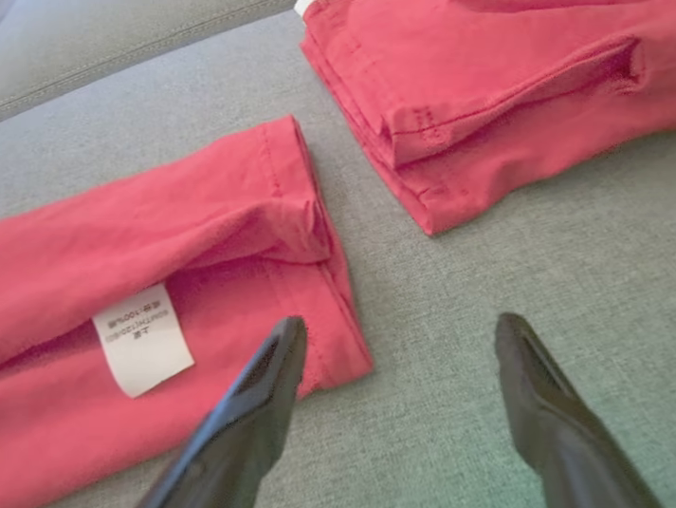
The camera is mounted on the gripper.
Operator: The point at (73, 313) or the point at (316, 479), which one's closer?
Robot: The point at (316, 479).
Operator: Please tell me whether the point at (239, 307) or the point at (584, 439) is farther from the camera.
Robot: The point at (239, 307).
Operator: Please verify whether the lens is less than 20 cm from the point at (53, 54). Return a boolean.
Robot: False
